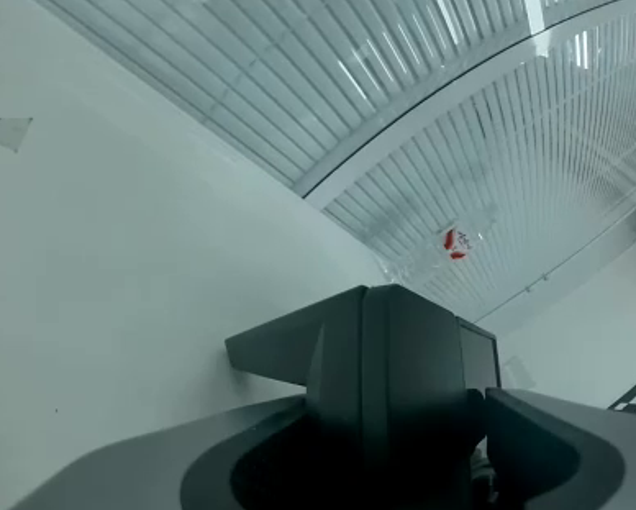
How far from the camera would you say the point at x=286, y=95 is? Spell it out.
two hundred ninety millimetres
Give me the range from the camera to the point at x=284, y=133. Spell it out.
three hundred twenty-six millimetres
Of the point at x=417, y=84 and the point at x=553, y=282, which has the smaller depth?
the point at x=417, y=84
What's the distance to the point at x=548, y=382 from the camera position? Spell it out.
one thousand two hundred eighty-one millimetres
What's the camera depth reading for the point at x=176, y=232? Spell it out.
one hundred sixty-nine millimetres
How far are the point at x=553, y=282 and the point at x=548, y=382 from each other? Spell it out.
one thousand sixty-three millimetres
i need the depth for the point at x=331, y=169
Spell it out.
three hundred thirty-nine millimetres
